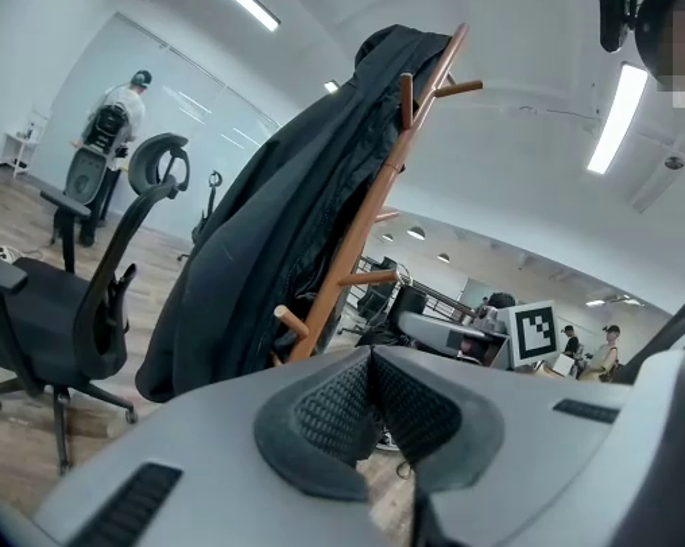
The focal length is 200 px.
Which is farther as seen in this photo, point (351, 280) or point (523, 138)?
point (523, 138)

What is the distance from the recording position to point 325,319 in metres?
0.343

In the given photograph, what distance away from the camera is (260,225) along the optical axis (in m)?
0.242

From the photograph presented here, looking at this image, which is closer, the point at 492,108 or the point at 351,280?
the point at 351,280

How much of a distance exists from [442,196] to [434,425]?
376.9 cm

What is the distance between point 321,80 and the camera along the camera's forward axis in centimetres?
259.4

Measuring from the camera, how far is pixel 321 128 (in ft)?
0.827

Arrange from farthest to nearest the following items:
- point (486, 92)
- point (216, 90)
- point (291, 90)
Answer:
point (291, 90), point (216, 90), point (486, 92)

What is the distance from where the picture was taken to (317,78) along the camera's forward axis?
2.582 meters

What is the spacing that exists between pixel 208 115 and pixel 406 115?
3548mm

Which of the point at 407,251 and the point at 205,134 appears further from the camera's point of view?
the point at 407,251

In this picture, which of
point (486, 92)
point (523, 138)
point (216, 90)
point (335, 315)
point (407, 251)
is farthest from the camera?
point (407, 251)

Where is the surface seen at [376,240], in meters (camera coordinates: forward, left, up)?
(5.409, -0.930, 0.895)

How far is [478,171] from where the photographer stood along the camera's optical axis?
2704 mm

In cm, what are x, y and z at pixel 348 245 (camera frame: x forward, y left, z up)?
(31.5, -0.9, 4.3)

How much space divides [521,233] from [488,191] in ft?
2.821

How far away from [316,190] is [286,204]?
7.2 cm

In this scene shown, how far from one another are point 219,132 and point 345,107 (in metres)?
3.448

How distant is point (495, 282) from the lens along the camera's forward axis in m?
3.888

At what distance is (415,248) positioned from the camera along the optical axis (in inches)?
195.47

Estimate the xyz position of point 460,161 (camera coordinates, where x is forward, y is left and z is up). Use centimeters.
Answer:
(286.7, -205.4, 195.8)

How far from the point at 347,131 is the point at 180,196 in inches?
133.33

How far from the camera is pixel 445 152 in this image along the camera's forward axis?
3.006 meters
